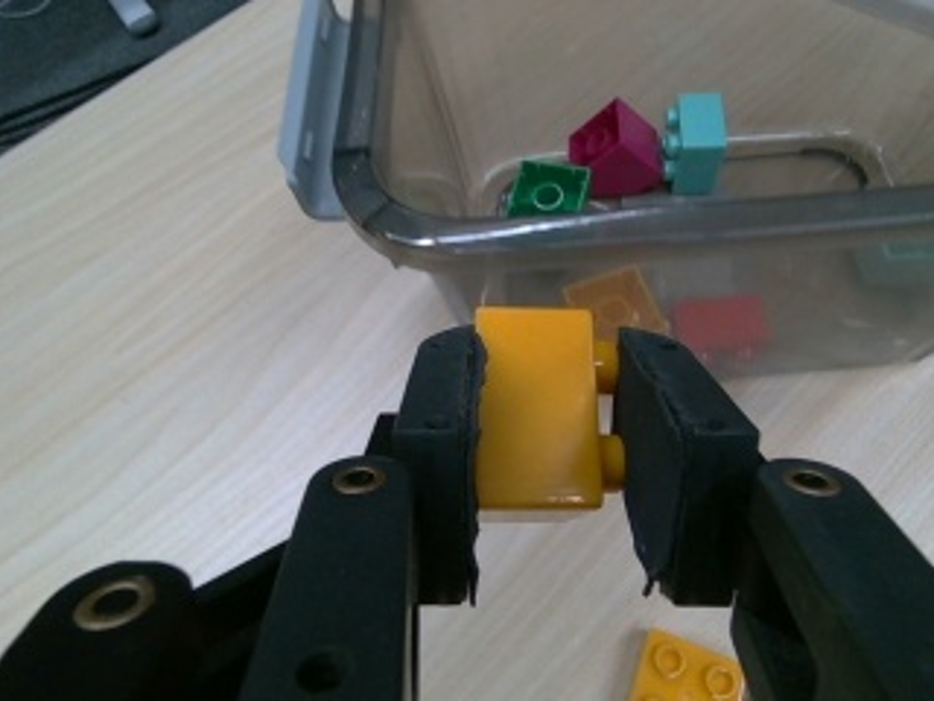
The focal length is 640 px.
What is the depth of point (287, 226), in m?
0.32
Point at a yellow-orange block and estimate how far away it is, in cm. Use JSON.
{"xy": [538, 448], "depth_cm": 9.7}
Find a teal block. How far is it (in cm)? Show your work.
Location: (693, 141)
Edges: (664, 144), (725, 144)
Apparent size = 725 - 664 = 61 px
True size: about 2.6 cm
Distance from the camera = focal length * true size / apparent size = 640 * 2.6 / 61 = 27.3 cm
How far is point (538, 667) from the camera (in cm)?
22.2
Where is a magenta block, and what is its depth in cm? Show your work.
Location: (614, 144)
Edges: (595, 115), (639, 190)
Apparent size = sqrt((639 - 595)^2 + (190 - 115)^2) = 87 px
True size: about 4.2 cm
Distance from the camera = focal length * true size / apparent size = 640 * 4.2 / 87 = 30.9 cm
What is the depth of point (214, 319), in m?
0.30
